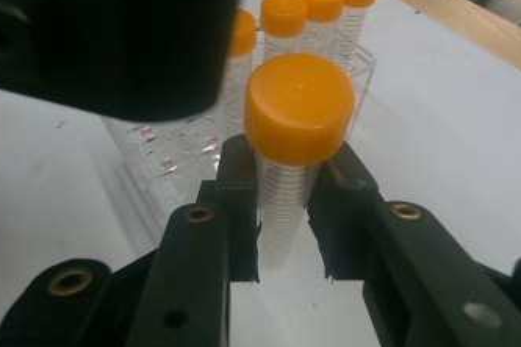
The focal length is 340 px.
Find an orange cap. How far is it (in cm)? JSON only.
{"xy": [282, 5], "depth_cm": 14.8}
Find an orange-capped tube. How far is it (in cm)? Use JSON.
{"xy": [301, 96], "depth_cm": 6.1}
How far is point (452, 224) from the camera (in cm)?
22.0
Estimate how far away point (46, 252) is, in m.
0.208
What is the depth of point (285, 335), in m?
0.183
